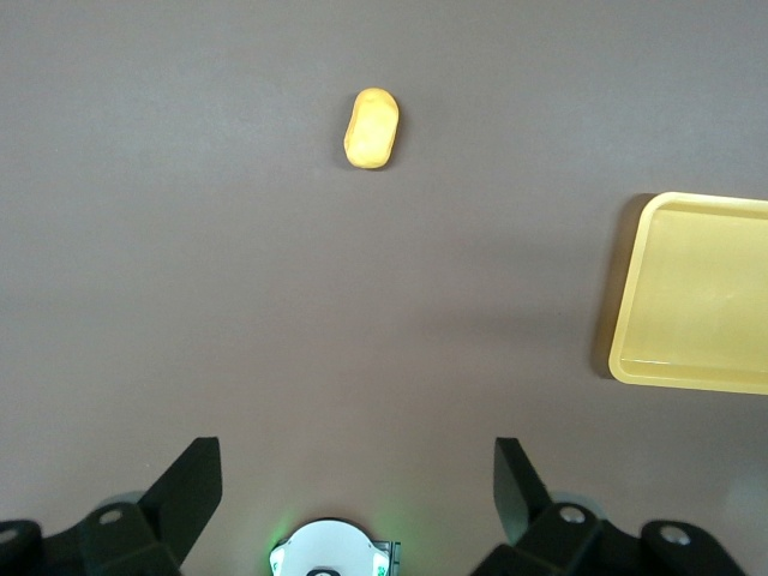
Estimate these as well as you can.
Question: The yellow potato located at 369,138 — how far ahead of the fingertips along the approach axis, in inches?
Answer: ~15.5 in.

